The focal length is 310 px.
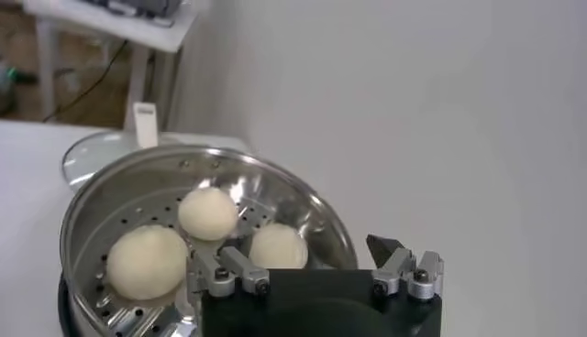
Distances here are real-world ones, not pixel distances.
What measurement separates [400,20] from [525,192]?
11.98 inches

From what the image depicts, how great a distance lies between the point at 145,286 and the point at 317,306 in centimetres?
21.8

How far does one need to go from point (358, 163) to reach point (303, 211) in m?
0.188

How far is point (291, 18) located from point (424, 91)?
1.456ft

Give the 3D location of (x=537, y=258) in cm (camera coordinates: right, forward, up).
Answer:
(27.4, 34.3, -9.9)

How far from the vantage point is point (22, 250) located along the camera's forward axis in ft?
1.408

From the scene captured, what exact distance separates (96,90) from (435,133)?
2198 millimetres

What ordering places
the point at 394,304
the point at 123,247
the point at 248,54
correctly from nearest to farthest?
the point at 394,304 < the point at 123,247 < the point at 248,54

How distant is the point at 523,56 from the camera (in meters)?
0.339

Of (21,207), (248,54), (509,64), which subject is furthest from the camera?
(248,54)

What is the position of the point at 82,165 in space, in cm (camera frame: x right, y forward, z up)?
(-41.7, 58.5, 1.3)

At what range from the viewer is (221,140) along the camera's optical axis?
0.846m

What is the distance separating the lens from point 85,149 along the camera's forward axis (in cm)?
62.2

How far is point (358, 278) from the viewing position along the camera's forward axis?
161 mm

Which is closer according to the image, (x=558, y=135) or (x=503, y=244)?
(x=558, y=135)

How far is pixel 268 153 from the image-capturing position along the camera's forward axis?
856 millimetres

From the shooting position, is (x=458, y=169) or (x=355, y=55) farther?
(x=355, y=55)

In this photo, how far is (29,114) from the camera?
1651 mm

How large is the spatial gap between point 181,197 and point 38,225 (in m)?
0.248

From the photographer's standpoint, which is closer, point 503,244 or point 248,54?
point 503,244

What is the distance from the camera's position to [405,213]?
0.488 meters

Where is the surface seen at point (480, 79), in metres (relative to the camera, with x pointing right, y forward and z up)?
(0.230, 0.379, 0.117)

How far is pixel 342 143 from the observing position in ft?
2.004
